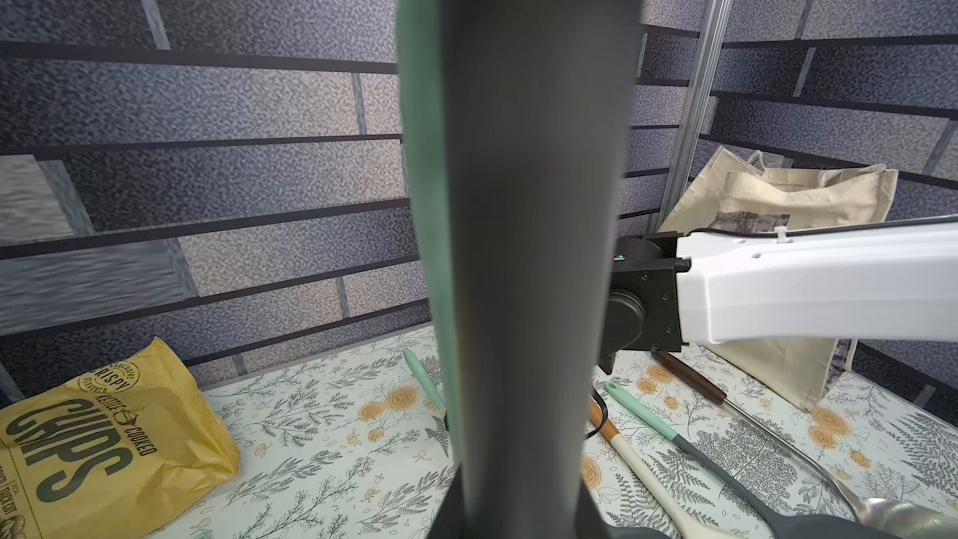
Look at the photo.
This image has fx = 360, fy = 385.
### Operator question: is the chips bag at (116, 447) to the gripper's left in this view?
yes

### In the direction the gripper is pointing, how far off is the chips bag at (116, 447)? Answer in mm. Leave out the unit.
158

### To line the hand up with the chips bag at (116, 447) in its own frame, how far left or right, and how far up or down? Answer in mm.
363 left and 200 down

